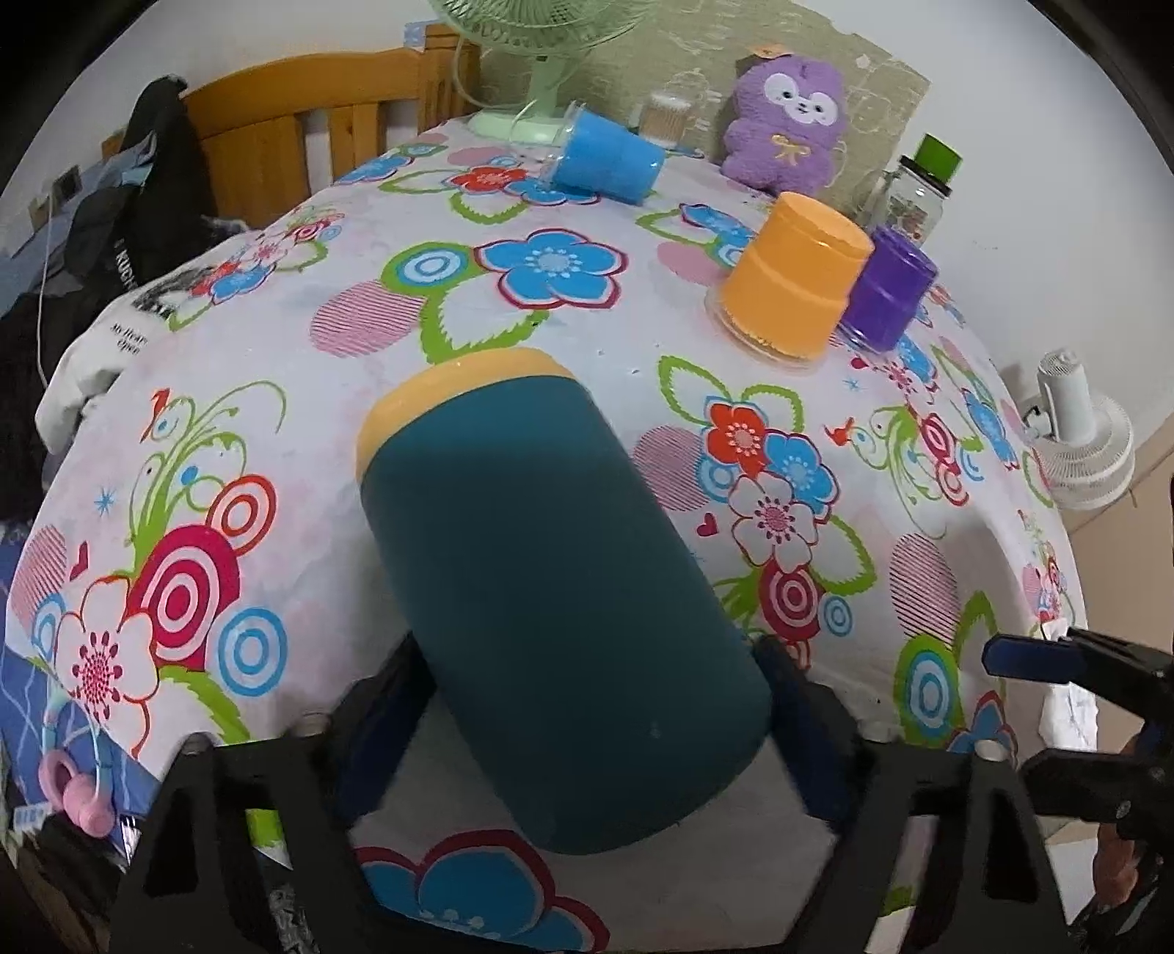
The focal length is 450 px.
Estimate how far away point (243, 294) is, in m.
0.174
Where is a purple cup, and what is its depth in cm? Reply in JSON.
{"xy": [899, 273], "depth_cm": 20.5}
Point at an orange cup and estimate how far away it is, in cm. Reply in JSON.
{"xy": [784, 296], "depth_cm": 18.4}
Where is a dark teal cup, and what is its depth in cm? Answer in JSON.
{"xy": [588, 664], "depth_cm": 7.3}
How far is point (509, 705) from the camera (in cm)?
7.4
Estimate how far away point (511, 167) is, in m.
0.297
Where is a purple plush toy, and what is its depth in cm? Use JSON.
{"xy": [784, 147], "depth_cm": 34.5}
